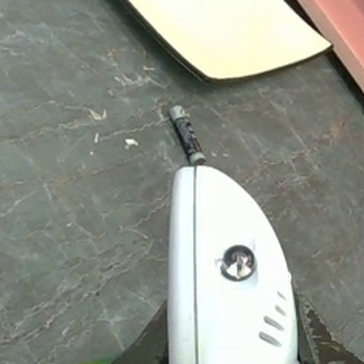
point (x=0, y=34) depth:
36.2 cm.
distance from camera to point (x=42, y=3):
40.0 cm.
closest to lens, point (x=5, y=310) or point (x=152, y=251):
Point (x=5, y=310).
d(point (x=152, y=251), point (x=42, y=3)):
17.8 cm.
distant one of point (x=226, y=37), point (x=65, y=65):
Point (x=226, y=37).
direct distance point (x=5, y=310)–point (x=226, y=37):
29.6 cm.
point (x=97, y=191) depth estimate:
33.2 cm.
